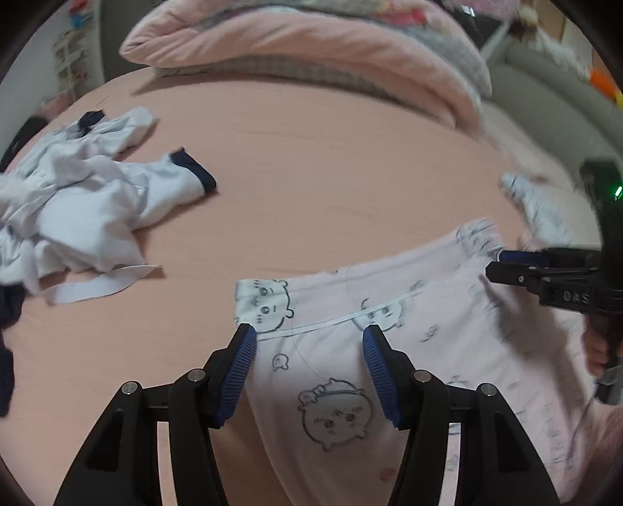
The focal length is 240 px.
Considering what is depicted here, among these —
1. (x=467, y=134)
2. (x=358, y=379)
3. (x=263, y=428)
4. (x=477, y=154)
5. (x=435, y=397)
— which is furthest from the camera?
(x=467, y=134)

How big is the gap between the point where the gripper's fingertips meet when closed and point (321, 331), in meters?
0.01

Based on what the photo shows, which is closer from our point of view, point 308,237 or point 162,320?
point 162,320

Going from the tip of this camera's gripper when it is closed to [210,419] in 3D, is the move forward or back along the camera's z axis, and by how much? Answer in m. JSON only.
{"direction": "back", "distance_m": 0.070}

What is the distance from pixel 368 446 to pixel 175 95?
602 millimetres

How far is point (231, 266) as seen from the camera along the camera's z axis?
0.16 m

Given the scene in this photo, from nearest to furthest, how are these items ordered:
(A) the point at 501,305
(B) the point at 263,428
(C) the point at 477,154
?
(B) the point at 263,428, (A) the point at 501,305, (C) the point at 477,154

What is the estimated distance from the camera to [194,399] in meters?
0.06

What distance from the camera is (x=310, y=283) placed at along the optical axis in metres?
0.16

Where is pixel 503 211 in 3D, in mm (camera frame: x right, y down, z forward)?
(291, -82, 262)

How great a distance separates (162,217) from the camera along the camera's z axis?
0.547 ft

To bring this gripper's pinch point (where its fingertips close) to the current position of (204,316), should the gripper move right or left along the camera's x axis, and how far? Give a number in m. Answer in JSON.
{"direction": "left", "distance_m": 0.064}

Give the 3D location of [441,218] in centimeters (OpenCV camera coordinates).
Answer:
(13.8, -4.9, 21.8)

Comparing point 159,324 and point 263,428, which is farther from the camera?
point 159,324

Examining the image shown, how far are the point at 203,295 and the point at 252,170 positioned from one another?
135mm

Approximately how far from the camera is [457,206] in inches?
9.38

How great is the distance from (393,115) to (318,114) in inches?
6.66

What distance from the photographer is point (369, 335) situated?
0.361ft

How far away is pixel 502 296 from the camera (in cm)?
17.3

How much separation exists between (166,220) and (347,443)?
0.673 ft

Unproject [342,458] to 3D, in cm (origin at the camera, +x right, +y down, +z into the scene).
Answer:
(1.9, 10.6, 10.0)

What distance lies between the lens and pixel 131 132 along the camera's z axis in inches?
8.21

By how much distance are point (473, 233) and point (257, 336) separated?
0.22 metres

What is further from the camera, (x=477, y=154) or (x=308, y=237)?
(x=477, y=154)

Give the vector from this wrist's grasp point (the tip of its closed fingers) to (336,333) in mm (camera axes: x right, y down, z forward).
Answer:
(17, 6, 11)

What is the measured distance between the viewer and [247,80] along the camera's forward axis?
0.41m

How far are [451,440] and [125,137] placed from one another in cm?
44.0
